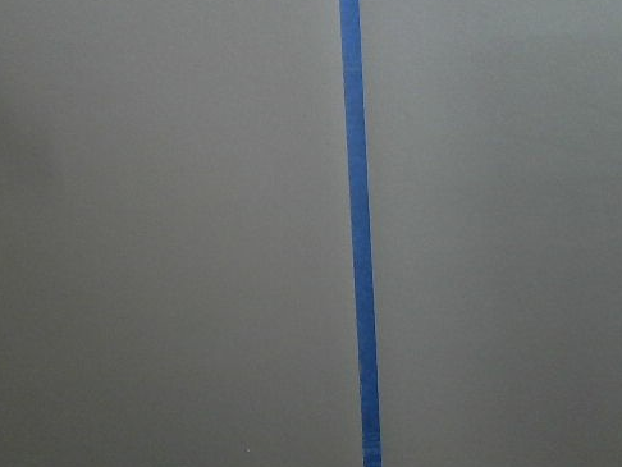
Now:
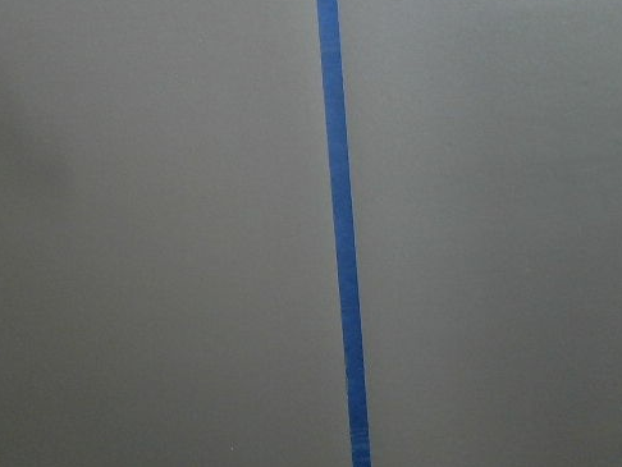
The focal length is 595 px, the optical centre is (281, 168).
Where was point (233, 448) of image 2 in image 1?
[249, 449]
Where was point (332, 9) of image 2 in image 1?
[354, 31]
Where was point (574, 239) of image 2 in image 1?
[580, 255]
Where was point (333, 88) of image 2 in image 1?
[354, 105]
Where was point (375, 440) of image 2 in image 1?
[386, 445]
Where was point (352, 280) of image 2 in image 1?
[368, 289]
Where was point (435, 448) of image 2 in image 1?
[444, 454]
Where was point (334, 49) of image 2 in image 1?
[356, 68]
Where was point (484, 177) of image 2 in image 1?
[495, 192]
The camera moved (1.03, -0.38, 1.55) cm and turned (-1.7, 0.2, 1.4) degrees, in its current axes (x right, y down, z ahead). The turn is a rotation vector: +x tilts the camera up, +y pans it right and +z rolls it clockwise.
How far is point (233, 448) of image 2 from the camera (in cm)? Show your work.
Same point in image 1: (249, 449)
Lens distortion: small
Corrected for the turn = (249, 449) rotated by (1.7, -0.2, -1.4) degrees = (254, 428)
Disparity in x = 254 - 233 = 21 px
Pixels from centre = 254 - 281 = -27 px
Depth = (focal length * move right - pixels from centre * move ahead) / disparity = (595 * 1.03 - (-27) * 1.55) / 21 = (612.85 - (-41.85)) / 21 = 654.7 / 21 = 31.2 cm
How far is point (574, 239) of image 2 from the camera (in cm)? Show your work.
Same point in image 1: (580, 255)
Lens distortion: small
Corrected for the turn = (580, 255) rotated by (1.7, -0.2, -1.4) degrees = (578, 230)
Disparity in y = 230 - 239 = -9 px, too small to triangulate
Depth by eye: about 30.6 cm
